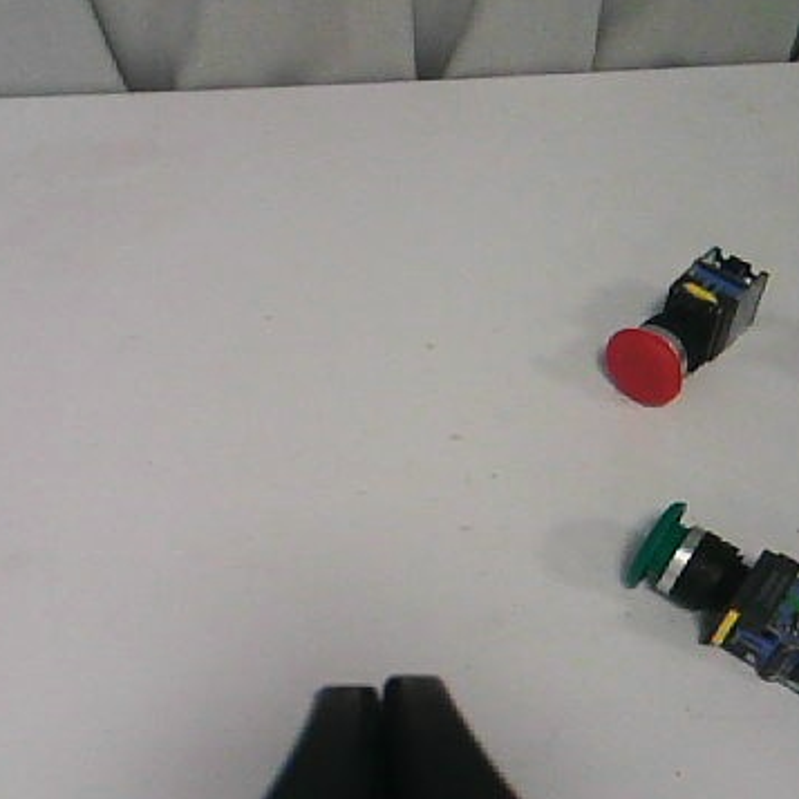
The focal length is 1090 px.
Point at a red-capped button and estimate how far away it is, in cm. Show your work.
Location: (643, 356)
Edges: (607, 365), (683, 365)
Size in the image = 683 − 607 = 76 px
Physical size ≈ 3.6 cm
Distance = focal length × physical size / size in the image = 1090 × 3.6 / 76 = 51.6 cm
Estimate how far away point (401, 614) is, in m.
0.44
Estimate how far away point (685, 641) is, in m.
0.42
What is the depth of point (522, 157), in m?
0.61
